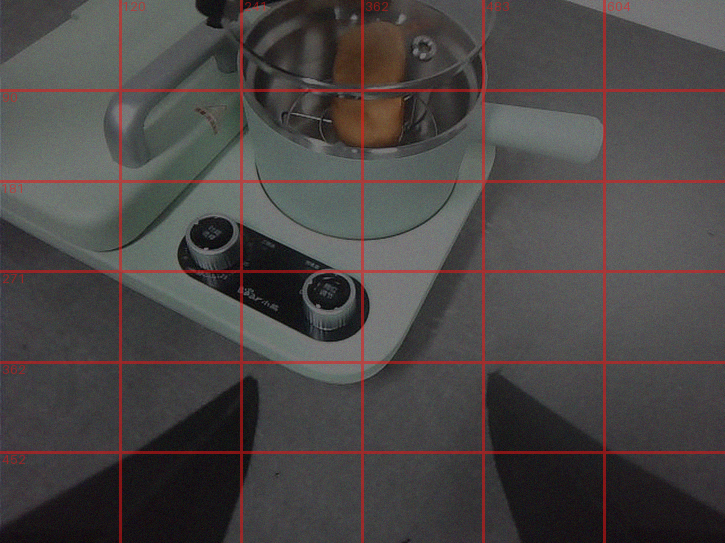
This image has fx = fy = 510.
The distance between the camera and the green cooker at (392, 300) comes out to 33.2 cm.
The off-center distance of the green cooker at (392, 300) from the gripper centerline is 1.3 cm right.
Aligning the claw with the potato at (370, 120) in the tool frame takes 0.2 cm left and 4.3 cm up.
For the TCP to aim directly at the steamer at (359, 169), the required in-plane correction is 0.7 cm left and 2.0 cm up.
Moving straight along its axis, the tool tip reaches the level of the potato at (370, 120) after 23.5 cm.
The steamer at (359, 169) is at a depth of 29.5 cm.
